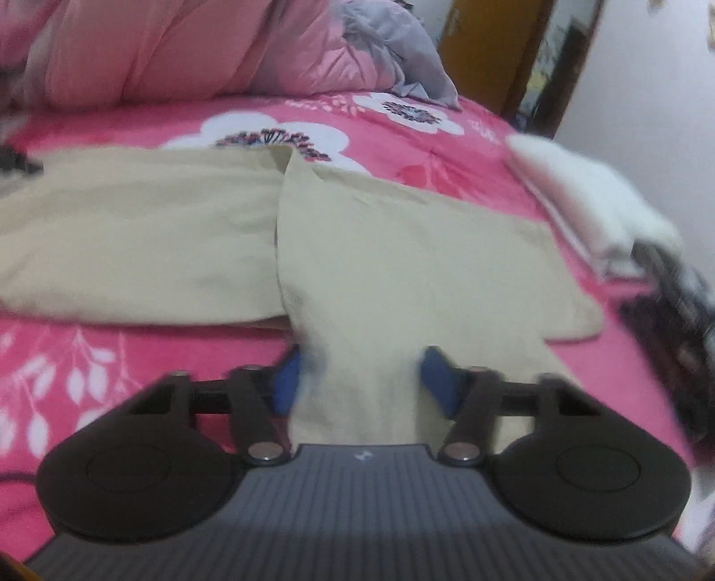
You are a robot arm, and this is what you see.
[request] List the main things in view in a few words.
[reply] Beige garment, floral pink cover, puffy bedding, white cushion-like item, black gripper.
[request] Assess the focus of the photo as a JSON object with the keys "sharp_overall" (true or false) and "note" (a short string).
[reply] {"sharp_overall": false, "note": "The image is soft, with blur most obvious on the gripper tips and the right side."}
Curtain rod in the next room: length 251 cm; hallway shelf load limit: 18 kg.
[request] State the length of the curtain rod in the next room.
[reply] The curtain rod in the next room is 251 cm long.
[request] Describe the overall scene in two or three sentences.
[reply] A pale beige garment that looks like a pair of trousers is spread over a pink bed cover with white flowers, with part of it hanging toward the camera. A black gripper fills the bottom of the view, and puffy pink and grey bedding is heaped at the back. A white cushion-like item lies on the right, near a pale wall and a doorway.
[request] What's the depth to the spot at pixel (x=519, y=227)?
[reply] Roughly 32.5 cm
